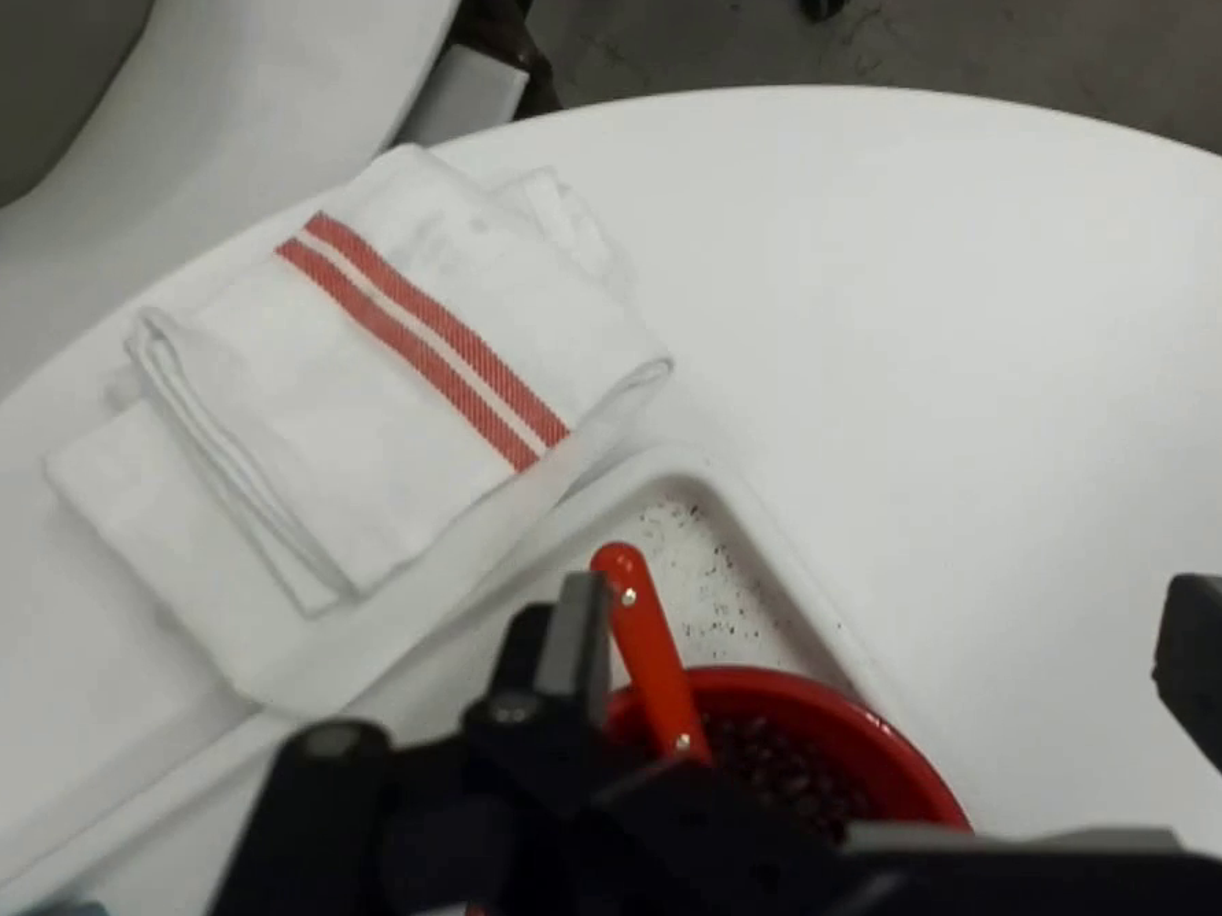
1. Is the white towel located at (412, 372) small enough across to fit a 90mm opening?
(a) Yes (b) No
b
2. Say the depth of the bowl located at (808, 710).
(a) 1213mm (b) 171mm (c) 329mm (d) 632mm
c
